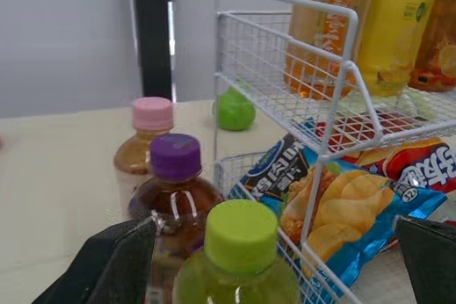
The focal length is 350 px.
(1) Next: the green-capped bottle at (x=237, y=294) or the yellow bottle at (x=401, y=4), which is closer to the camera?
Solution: the green-capped bottle
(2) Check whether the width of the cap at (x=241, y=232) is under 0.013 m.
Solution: no
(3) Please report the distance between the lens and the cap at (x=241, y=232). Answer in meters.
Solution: approximately 0.128 m
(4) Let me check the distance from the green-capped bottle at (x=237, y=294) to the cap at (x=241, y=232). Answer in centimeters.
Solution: approximately 3.1 cm
